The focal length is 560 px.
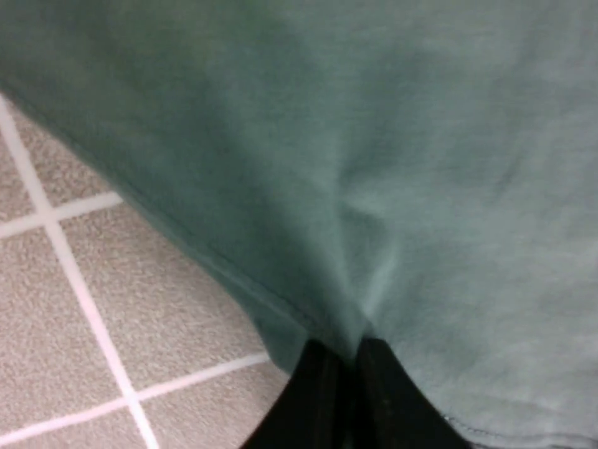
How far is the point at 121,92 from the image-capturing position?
0.353 ft

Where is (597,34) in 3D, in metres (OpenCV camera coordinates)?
(0.064, -0.041, 0.120)

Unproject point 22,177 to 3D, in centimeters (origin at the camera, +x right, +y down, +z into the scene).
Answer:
(-5.2, -0.9, 10.8)

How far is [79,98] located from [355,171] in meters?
0.055

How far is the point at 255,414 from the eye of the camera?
13.6 centimetres

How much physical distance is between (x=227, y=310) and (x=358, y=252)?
0.105 ft

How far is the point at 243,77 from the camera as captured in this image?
11.0 centimetres

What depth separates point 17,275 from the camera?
11.3 cm

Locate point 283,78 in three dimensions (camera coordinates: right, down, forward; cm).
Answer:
(-0.3, -2.9, 11.2)

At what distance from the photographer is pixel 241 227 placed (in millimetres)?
119

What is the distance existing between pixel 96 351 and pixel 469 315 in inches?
3.41

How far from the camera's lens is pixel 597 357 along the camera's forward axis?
0.152 meters

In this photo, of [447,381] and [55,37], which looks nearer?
[55,37]

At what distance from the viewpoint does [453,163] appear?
0.403 feet

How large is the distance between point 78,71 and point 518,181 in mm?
94

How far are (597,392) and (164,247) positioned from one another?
4.93 inches

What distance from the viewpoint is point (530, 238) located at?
13.3 cm

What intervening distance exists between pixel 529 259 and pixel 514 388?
1.50 inches

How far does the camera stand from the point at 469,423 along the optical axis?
149 mm
